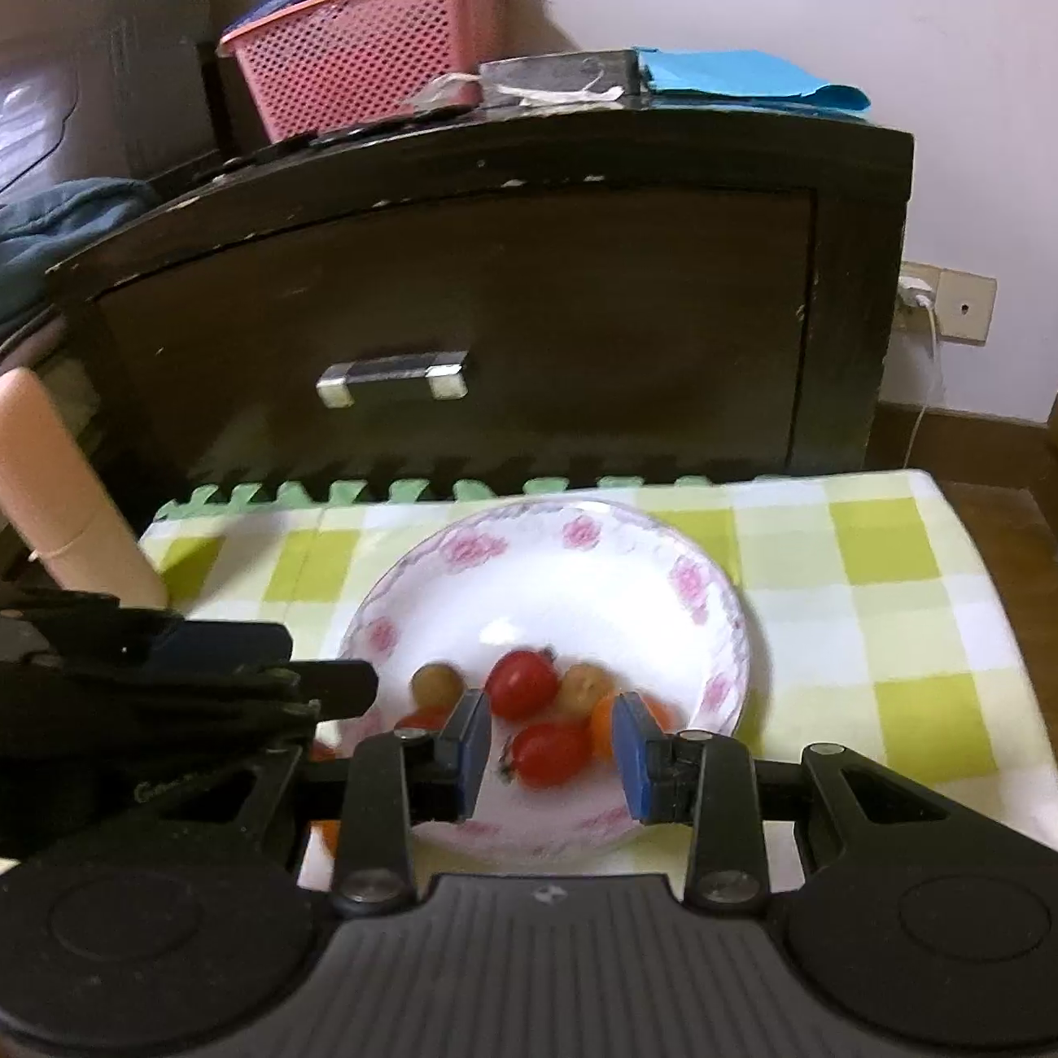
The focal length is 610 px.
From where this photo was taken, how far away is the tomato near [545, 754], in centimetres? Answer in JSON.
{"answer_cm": 23.1}
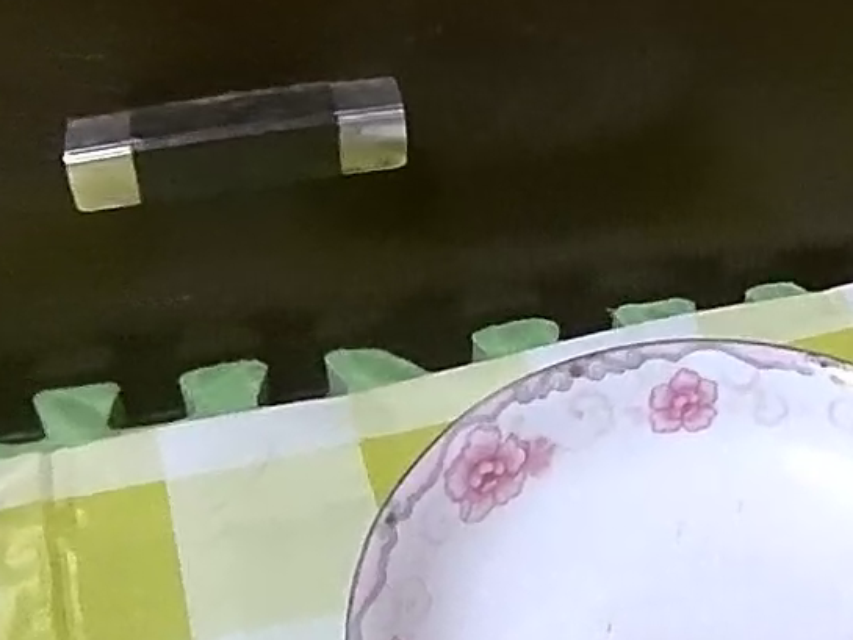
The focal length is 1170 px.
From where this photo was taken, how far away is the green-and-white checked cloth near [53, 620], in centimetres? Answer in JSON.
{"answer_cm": 29.2}
